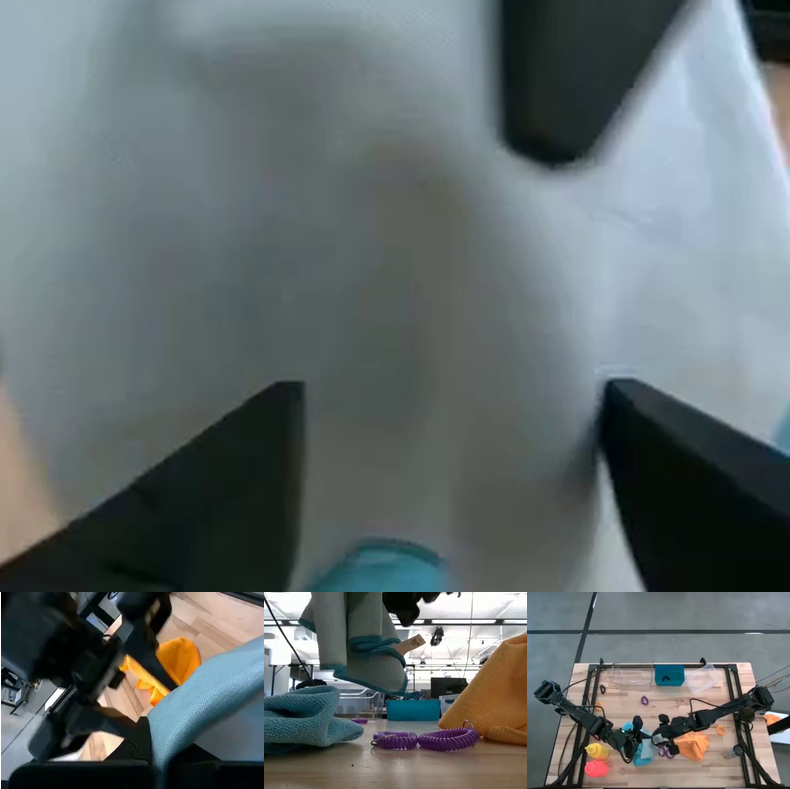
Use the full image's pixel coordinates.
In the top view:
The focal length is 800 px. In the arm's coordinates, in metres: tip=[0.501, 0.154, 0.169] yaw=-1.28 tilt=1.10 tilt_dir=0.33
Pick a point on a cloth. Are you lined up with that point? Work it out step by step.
Cloth: pixel (424, 294)
Going straight down, the gripper lands at: (472, 423)
Gap right in the picture ≈ -0.005 m
Gap up in the picture ≈ 0.007 m
Picture right, in the arm's axes = (cos(yaw), sin(yaw)) = (cos(-1.28), sin(-1.28)) = (0.287, -0.958)
Picture up, in the arm's axes = (-sin(yaw), cos(yaw)) = (0.958, 0.287)
Move = gap right * picture right + gap up * picture up = -0.005 * (0.287, -0.958) + 0.007 * (0.958, 0.287) = (0.005, 0.007) m
Target = tip + move = (0.501, 0.154) + (0.005, 0.007) = (0.506, 0.161) m
Distance to move = sqrt(0.005^2 + 0.007^2) = 0.009 m
Lined up (within 0.02 m)? 0.009 < 0.02, so yes
